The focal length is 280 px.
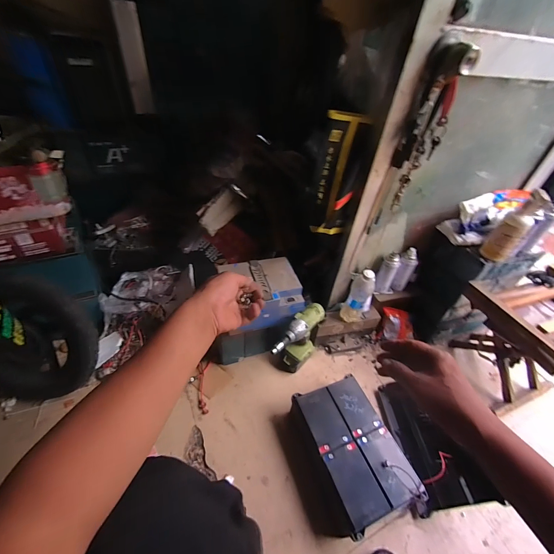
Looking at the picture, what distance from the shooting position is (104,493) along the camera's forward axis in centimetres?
24.8

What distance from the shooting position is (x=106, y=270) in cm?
94.2

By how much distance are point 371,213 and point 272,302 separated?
0.378 metres

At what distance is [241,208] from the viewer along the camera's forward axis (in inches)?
36.01

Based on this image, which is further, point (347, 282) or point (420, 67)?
point (347, 282)

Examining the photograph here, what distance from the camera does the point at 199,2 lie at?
66.9 cm

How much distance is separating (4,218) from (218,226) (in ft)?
1.636

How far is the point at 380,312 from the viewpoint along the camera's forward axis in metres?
1.057

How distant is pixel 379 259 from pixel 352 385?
1.392 feet

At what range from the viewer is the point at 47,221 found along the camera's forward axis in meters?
0.717

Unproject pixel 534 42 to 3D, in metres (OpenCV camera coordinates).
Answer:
(0.545, -0.498, 0.591)

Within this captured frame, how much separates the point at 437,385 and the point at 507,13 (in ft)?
2.408

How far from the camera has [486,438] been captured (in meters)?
0.299

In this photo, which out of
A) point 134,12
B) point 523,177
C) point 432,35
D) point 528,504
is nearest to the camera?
point 528,504

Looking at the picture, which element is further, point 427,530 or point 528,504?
point 427,530

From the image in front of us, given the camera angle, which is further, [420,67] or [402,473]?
[402,473]

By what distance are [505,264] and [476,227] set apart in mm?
149

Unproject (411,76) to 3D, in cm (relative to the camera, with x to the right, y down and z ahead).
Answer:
(27.5, -41.0, 57.1)

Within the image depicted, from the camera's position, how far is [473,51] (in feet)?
1.696

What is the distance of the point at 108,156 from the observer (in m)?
0.997

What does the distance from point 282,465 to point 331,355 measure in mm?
388

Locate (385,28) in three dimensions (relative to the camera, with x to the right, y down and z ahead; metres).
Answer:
(0.319, -0.730, 0.819)

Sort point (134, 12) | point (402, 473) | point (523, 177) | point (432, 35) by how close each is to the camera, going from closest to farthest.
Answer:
1. point (432, 35)
2. point (402, 473)
3. point (134, 12)
4. point (523, 177)
